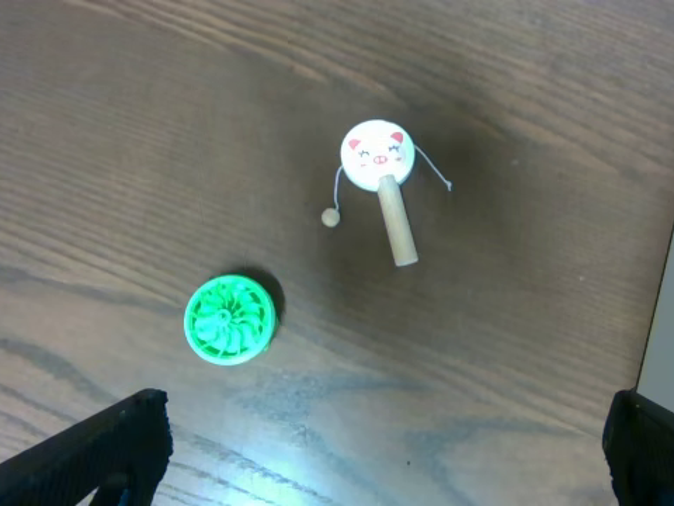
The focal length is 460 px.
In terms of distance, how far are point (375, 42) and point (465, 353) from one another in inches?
9.12

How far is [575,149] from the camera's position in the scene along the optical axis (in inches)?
12.36

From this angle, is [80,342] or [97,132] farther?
[97,132]

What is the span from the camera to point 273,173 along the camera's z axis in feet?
1.04

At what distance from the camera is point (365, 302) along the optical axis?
0.970ft

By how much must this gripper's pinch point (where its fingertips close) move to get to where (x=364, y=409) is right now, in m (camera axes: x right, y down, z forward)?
(0.009, 0.063, 0.187)

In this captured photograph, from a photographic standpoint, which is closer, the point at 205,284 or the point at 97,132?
the point at 205,284

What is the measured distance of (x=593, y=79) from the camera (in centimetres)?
32.5

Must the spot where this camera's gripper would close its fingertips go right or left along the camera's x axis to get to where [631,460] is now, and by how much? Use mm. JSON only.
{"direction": "right", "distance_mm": 49}

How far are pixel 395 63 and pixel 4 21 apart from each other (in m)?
0.28

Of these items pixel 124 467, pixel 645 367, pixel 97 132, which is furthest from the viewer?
pixel 97 132

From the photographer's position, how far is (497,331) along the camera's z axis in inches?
11.38

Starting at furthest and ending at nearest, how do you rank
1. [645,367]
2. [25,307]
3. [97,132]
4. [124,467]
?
1. [97,132]
2. [25,307]
3. [645,367]
4. [124,467]

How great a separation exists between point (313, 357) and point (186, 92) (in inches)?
8.05

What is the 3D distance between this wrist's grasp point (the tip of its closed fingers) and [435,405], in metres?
0.20

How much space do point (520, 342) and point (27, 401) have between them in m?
0.30

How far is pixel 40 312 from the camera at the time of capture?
0.30m

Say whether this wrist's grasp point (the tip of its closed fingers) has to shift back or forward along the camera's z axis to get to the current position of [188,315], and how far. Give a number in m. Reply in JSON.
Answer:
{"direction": "forward", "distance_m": 0.179}

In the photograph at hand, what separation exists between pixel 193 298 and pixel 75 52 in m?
0.21

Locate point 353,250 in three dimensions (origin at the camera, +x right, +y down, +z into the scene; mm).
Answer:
(11, -1, 303)

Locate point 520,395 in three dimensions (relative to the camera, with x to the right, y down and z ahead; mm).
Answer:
(117, 91, 280)

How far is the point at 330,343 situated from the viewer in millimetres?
291

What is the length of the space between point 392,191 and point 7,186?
0.25m

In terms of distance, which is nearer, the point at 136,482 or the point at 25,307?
the point at 136,482

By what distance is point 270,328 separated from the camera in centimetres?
27.3

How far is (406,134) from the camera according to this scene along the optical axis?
1.007 ft

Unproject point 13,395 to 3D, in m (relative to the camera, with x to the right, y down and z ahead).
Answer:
(-0.193, 0.085, 0.290)
